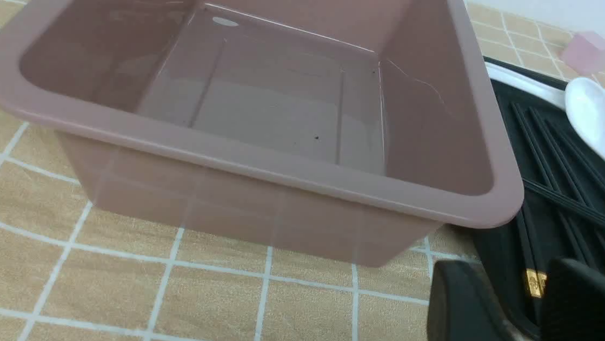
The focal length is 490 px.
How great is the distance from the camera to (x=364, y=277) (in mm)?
271

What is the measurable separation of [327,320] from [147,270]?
3.63 inches

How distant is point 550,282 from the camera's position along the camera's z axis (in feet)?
0.362

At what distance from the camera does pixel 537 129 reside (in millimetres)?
421

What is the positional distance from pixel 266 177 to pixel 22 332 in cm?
12.3

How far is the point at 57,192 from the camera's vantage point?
259 millimetres

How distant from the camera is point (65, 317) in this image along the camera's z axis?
0.215 metres

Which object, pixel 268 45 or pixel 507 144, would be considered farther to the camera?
pixel 268 45

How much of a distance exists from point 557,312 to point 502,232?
0.725ft

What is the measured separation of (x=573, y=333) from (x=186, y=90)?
0.972ft

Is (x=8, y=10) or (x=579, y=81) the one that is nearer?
(x=8, y=10)

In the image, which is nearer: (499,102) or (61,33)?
(61,33)

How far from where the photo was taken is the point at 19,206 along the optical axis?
248mm

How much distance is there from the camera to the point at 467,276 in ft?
0.337

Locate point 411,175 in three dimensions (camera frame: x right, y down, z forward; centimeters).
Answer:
(6.8, 0.3, 30.1)

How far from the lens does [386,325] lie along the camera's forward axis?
0.253 m

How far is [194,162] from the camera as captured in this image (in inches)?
7.10

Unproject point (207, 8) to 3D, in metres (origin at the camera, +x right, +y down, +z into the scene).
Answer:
(-0.083, -0.141, 0.432)

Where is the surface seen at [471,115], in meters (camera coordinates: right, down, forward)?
(0.090, -0.030, 0.259)

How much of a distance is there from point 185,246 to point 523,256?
0.204 meters

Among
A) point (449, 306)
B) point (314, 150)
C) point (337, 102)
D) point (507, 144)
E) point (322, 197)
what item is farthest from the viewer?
point (337, 102)

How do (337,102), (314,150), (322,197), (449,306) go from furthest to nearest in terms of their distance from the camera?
(337,102) > (314,150) > (322,197) > (449,306)

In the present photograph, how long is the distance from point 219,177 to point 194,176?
0.011 metres
